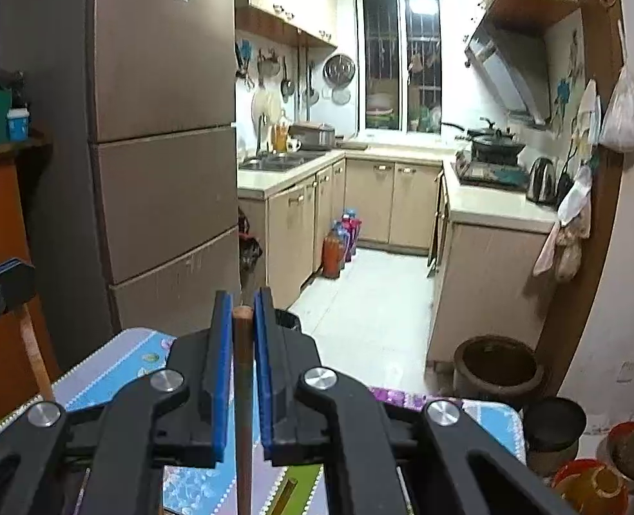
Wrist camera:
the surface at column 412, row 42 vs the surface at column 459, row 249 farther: the surface at column 412, row 42
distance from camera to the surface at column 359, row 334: 2.1 m
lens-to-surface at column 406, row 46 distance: 3.1 m
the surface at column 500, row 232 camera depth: 1.5 m
